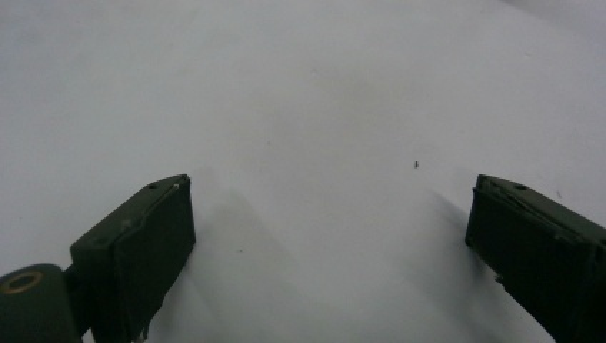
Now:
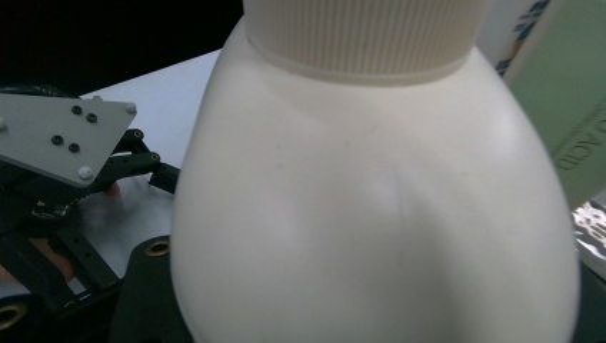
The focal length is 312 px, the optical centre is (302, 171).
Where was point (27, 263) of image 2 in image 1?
moved
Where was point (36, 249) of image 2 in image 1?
moved
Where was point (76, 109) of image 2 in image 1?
moved
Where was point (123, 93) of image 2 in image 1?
out of view
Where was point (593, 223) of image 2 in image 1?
out of view
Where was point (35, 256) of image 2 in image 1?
moved
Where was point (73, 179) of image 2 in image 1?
moved
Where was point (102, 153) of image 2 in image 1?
moved
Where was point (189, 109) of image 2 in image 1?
out of view
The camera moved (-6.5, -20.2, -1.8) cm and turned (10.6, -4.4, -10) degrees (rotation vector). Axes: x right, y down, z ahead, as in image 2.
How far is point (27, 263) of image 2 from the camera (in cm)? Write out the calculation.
In image 1: it moved, so can't triangulate
Estimated depth: about 16.2 cm
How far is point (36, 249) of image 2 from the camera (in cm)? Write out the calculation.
In image 1: it moved, so can't triangulate
Estimated depth: about 16.6 cm
